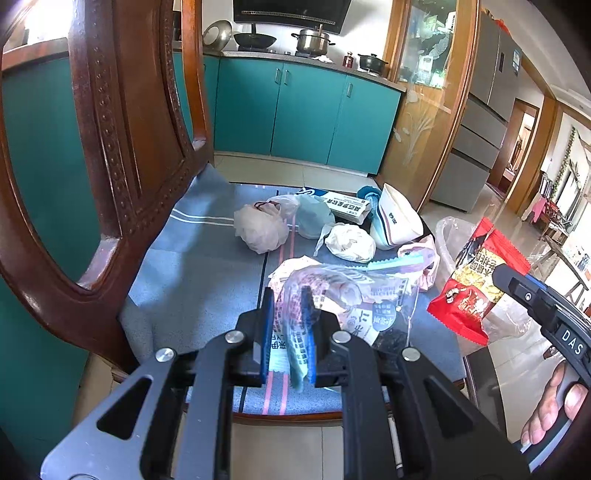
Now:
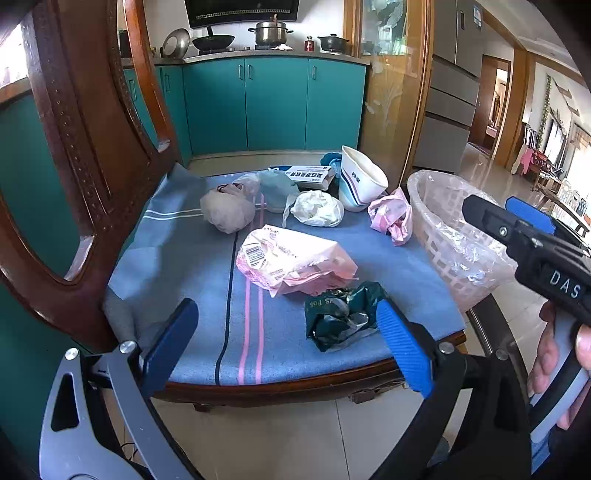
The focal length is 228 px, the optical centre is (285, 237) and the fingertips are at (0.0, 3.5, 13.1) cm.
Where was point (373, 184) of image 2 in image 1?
[409, 229]
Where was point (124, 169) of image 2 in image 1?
[157, 163]
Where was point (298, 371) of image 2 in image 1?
[321, 406]
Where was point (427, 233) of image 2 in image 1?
[446, 282]
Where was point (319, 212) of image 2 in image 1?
[352, 247]
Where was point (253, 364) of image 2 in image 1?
[279, 396]
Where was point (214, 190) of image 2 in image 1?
[251, 206]
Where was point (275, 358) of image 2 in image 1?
[300, 393]
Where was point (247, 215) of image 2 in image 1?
[281, 238]
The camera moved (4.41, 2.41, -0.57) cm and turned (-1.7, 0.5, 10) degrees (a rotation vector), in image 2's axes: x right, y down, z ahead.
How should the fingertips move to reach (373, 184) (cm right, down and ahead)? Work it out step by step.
Same point in image 1: (409, 229)
Lens distortion: too large to triangulate
Estimated depth ≈ 28.6 cm
Right of the camera ≈ 11.8 cm
Down from the camera ≈ -7.2 cm
Offset = (right, down, depth) − fingertips = (11.8, -7.2, 28.6) − (0.0, 3.5, 13.1) = (11.8, -10.7, 15.5) cm
Is that point where the fingertips would close? no
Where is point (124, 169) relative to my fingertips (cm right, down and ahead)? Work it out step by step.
Same point in image 1: (157, 163)
Lens distortion: too large to triangulate
Estimated depth ≈ 23.2 cm
Right of the camera ≈ -21.1 cm
Down from the camera ≈ -8.9 cm
Offset = (right, down, depth) − fingertips = (-21.1, -8.9, 23.2) − (0.0, 3.5, 13.1) = (-21.1, -12.4, 10.1) cm
Is that point where the fingertips would close? no
